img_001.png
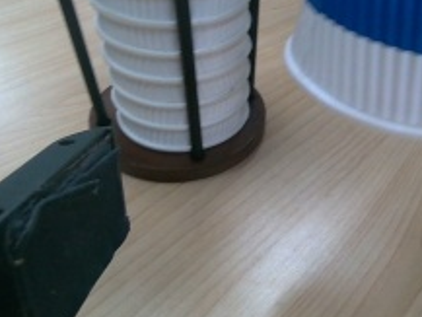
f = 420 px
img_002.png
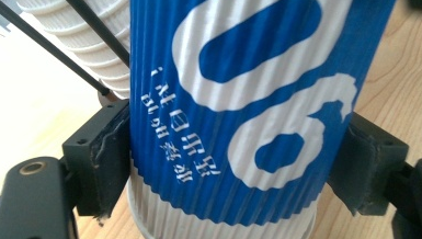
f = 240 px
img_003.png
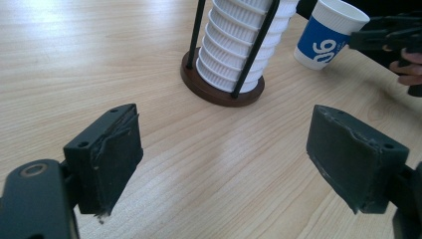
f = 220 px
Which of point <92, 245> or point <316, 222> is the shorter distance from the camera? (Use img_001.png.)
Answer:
point <92, 245>
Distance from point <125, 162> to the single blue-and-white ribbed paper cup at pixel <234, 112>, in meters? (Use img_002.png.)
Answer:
0.050 metres
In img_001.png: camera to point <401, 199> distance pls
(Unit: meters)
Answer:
0.221 metres
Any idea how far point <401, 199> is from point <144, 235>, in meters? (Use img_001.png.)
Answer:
0.138 metres
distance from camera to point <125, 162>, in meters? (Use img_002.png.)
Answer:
0.085 metres
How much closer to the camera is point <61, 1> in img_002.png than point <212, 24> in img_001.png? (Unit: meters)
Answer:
0.080 metres
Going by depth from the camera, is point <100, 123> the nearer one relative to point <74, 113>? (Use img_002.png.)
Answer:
yep
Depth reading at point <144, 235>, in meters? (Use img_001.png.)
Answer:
0.213 metres
